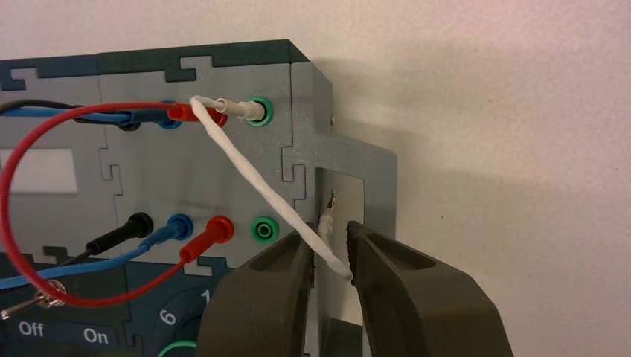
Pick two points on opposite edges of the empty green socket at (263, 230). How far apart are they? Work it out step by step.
Real size ~ 1.4 cm
Edges: (250, 230), (279, 230)
Apparent size = 279 - 250 = 29 px
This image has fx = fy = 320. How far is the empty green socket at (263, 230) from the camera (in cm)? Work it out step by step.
Depth = focal length * real size / apparent size = 320 * 1.4 / 29 = 15.4 cm
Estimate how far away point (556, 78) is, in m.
0.196
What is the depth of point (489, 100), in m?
0.204
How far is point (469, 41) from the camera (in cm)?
20.1
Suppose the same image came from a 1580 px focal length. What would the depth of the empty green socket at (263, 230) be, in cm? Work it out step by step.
Depth = focal length * real size / apparent size = 1580 * 1.4 / 29 = 76.3 cm
